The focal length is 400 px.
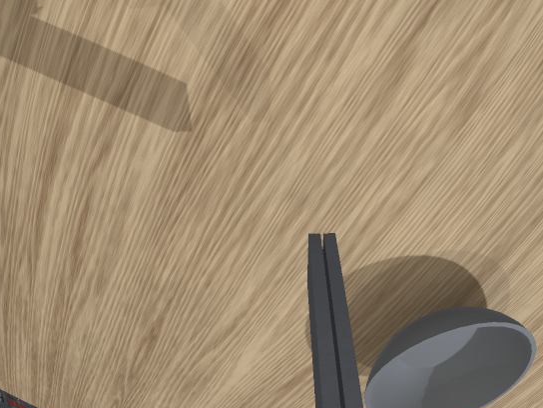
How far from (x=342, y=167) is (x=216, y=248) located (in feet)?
0.234

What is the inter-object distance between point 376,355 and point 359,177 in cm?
12.7

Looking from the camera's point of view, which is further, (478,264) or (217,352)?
(217,352)

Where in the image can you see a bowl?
(448, 366)

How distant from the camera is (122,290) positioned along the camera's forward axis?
0.208 meters

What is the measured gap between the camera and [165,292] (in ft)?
0.679

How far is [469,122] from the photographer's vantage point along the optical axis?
0.152 m

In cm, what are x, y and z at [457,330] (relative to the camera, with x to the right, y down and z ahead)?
(8.7, 6.0, 16.9)

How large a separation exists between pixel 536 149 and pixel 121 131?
0.186 metres

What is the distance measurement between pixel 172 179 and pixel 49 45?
0.079 meters

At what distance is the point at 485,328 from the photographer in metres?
0.212

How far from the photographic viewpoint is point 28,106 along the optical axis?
0.154 metres

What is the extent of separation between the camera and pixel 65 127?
159 mm

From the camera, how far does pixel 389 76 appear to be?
14.4 cm

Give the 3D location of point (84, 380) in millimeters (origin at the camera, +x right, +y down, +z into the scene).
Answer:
(-143, 132, 263)

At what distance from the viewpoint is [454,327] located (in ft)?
0.557
